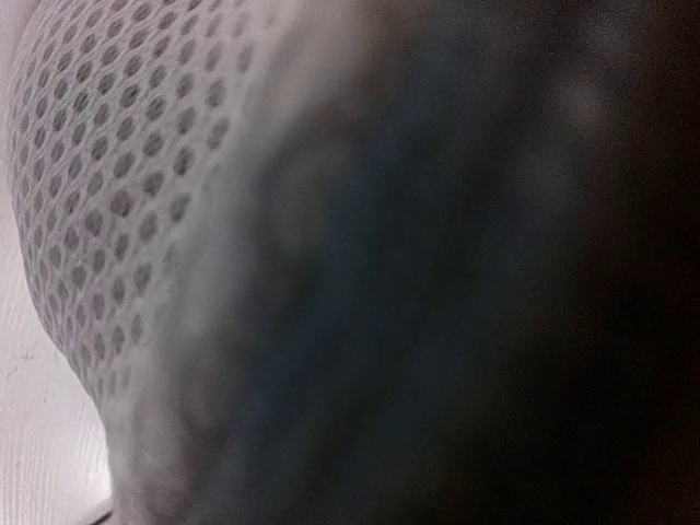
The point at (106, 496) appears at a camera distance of 7.2 inches.
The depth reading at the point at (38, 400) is 4.5 inches.
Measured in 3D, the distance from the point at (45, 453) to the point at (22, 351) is 2.5 inches.
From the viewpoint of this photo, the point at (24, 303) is 3.9 inches away.
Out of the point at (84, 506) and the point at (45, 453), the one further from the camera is the point at (84, 506).
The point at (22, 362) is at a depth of 4.0 inches.
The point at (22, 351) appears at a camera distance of 4.0 inches.
